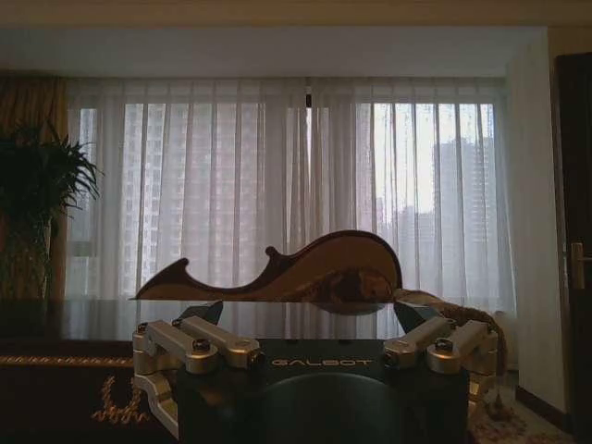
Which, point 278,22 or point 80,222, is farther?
point 80,222

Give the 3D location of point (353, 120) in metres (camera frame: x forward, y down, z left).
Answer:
(2.937, -0.846, -0.499)

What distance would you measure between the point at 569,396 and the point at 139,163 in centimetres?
318.3

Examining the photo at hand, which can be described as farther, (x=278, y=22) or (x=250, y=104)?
(x=250, y=104)

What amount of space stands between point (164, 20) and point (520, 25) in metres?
2.020

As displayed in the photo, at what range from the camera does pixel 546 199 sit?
2018 millimetres

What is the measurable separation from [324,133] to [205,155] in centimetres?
97.1

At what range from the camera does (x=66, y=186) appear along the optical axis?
2289 millimetres

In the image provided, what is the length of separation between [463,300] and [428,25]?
1932 mm

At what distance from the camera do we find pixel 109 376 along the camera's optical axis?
56.4 centimetres

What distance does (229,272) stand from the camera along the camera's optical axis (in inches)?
111.78

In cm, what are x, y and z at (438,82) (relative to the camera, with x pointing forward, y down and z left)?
(293.4, -116.0, -119.5)

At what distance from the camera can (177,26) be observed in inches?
81.30

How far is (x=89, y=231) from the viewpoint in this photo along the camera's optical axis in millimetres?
2894

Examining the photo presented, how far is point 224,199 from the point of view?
2879mm

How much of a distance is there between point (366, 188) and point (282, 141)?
774 mm

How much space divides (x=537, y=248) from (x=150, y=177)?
9.021 ft

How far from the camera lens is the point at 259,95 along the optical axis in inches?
115.44

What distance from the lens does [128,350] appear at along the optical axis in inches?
21.35

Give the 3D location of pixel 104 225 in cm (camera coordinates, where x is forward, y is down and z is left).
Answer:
(289.0, 0.5, 151.5)
